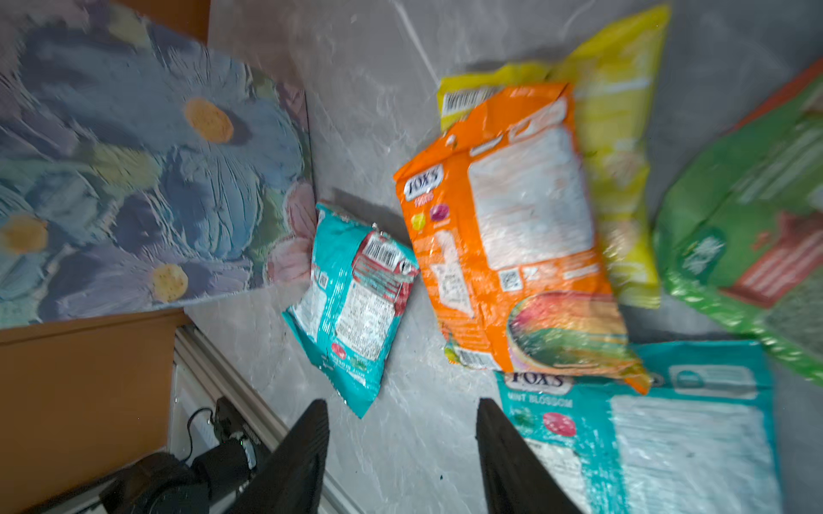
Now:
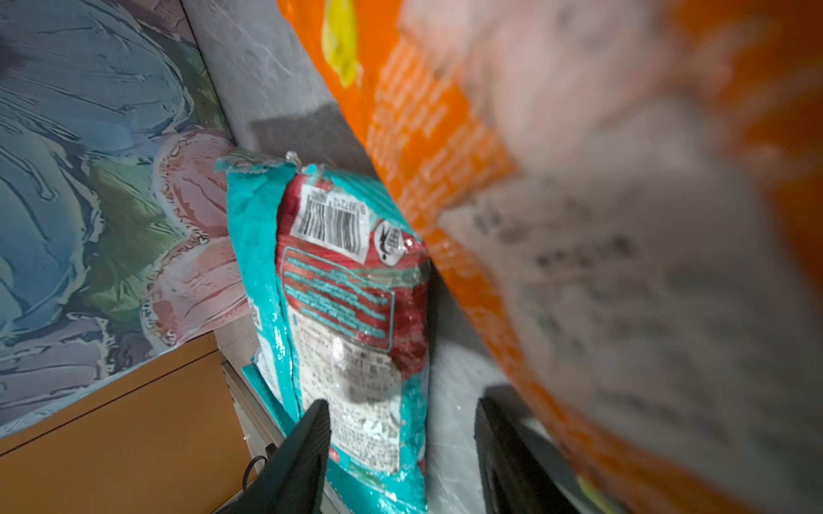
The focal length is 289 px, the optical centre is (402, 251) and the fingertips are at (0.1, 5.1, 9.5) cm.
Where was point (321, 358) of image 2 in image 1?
[361, 303]
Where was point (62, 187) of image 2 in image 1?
[254, 198]
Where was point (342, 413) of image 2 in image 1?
[362, 328]
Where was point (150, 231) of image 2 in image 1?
[276, 226]
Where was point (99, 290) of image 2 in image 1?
[253, 248]
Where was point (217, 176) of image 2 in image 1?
[306, 206]
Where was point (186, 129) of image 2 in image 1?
[300, 179]
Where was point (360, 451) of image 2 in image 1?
[362, 348]
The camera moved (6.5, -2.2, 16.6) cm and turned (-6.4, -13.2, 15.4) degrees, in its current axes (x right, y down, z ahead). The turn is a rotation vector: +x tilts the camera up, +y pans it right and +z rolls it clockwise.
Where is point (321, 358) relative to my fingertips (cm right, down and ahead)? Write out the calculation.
Same point in image 1: (361, 303)
Lens distortion: small
With the camera's turn undone = (361, 303) rotated by (6.4, 13.2, -15.4) degrees = (438, 270)
Shift in x = 438 - 321 = 117 px
Pixels from centre = 438 - 402 = 36 px
Depth = (focal length * move right - pixels from centre * move ahead) / shift = (289 * 6.5 - 36 * 16.6) / 117 = (1878.5 - 597.6) / 117 = 1280.9 / 117 = 10.9 cm
Right of the camera: about -3.1 cm
Down from the camera: about 3.8 cm
Offset = (right, down, depth) - fingertips = (-3.1, 3.8, 10.9) - (0.1, 5.1, 9.5) = (-3.2, -1.3, 1.4) cm
Between the fingers? no
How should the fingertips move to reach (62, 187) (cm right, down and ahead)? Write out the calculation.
Same point in image 1: (254, 198)
Lens distortion: small
With the camera's turn undone = (254, 198) rotated by (6.4, 13.2, -15.4) degrees = (316, 201)
Shift in x = 316 - 62 = 254 px
Pixels from centre = 316 - 402 = -86 px
Depth = (focal length * move right - pixels from centre * move ahead) / shift = (289 * 6.5 - (-86) * 16.6) / 254 = (1878.5 - (-1427.6)) / 254 = 3306.1 / 254 = 13.0 cm
Right of the camera: about -15.4 cm
Down from the camera: about -2.7 cm
Offset = (right, down, depth) - fingertips = (-15.4, -2.7, 13.0) - (0.1, 5.1, 9.5) = (-15.5, -7.8, 3.5) cm
Between the fingers? no
